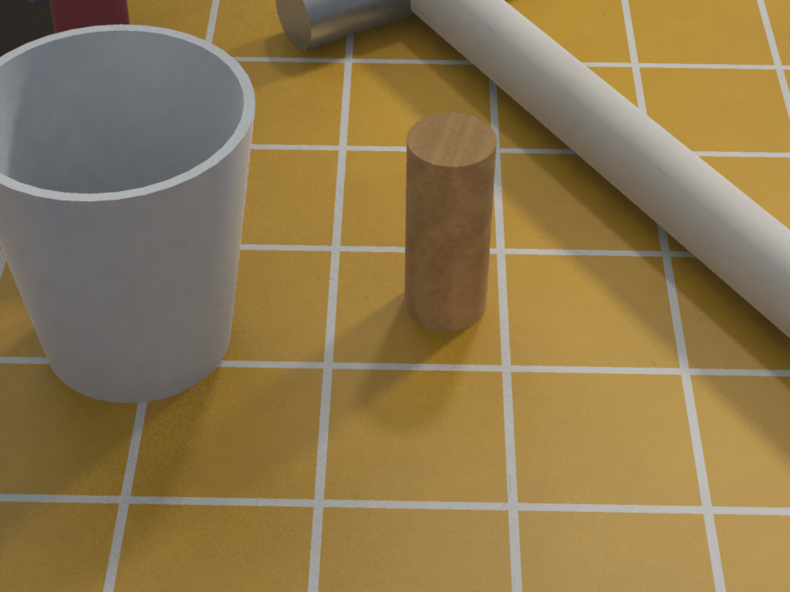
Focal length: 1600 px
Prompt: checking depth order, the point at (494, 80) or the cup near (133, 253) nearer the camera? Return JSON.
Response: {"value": "cup near (133, 253)"}

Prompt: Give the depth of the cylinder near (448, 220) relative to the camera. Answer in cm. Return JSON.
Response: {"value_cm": 45.6}

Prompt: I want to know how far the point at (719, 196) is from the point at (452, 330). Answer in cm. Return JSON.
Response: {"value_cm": 9.3}

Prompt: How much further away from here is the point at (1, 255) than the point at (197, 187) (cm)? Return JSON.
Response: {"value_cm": 10.2}

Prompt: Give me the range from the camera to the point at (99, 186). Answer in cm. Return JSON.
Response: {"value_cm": 47.9}

